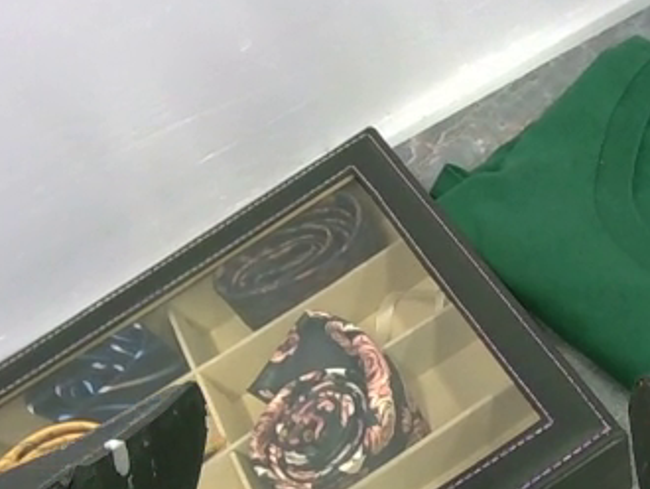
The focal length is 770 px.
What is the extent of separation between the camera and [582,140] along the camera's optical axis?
48.7 centimetres

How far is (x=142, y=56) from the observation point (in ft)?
1.629

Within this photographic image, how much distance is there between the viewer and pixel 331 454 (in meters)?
0.375

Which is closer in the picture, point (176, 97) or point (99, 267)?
point (176, 97)

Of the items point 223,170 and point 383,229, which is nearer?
point 383,229

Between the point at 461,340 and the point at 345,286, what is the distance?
0.079 meters

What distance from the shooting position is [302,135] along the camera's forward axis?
573mm

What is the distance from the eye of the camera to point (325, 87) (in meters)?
0.555

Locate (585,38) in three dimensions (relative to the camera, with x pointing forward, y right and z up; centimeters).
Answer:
(57.3, 19.7, 15.5)

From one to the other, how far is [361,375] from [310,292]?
0.064m

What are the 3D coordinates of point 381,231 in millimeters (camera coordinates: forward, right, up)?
(435, 32, 7)

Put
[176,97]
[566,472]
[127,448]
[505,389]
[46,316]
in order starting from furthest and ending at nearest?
[46,316]
[176,97]
[505,389]
[566,472]
[127,448]

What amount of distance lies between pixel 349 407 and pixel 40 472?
290 millimetres

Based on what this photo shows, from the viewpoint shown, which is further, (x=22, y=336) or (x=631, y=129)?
(x=22, y=336)

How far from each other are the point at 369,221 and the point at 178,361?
139 millimetres

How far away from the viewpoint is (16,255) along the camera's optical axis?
55.9 cm

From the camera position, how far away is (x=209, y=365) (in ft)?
1.465

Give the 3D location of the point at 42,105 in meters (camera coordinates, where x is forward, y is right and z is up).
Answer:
(0.495, -0.168, 0.082)

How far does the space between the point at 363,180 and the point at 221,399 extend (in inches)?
5.82

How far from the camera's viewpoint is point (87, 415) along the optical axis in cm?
45.4

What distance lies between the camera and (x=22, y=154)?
51.1 cm

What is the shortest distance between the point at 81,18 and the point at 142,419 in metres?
0.393

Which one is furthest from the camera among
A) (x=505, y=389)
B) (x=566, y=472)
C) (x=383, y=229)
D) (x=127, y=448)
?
(x=383, y=229)
